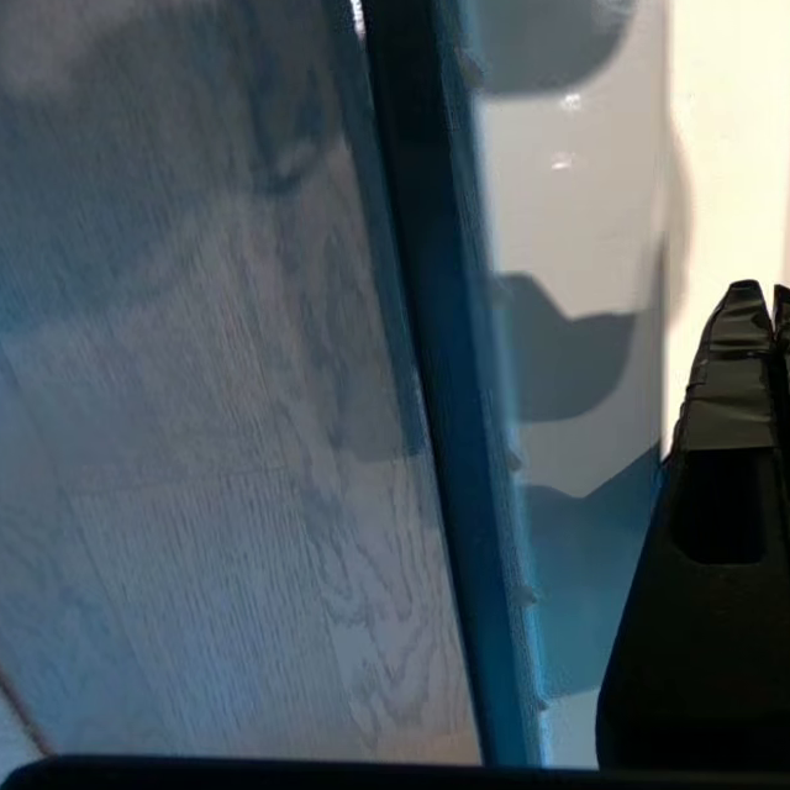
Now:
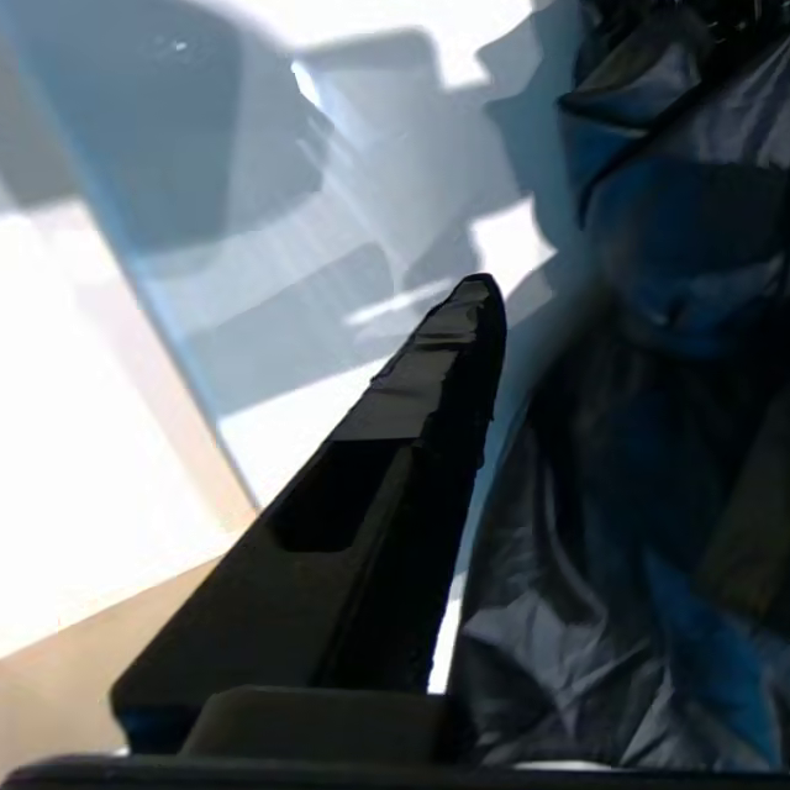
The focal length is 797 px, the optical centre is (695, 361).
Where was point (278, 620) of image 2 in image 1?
on the gripper
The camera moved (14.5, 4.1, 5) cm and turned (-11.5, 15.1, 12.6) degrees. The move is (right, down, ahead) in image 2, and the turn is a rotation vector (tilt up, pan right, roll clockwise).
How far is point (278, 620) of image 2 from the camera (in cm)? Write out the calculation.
Match in image 1: it moves with the camera, so can't triangulate
Depth ≈ 6.8 cm
